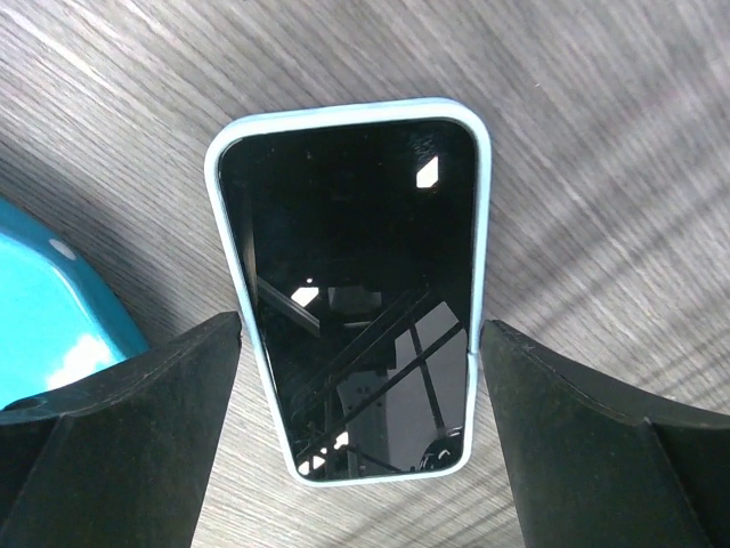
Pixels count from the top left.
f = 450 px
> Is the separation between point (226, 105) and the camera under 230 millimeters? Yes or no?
Yes.
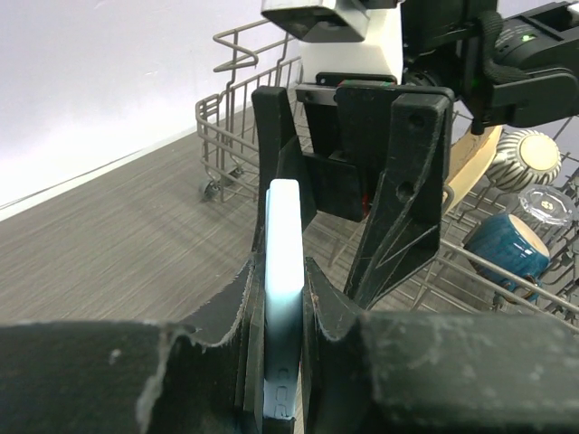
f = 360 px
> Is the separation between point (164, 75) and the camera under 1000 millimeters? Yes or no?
Yes.
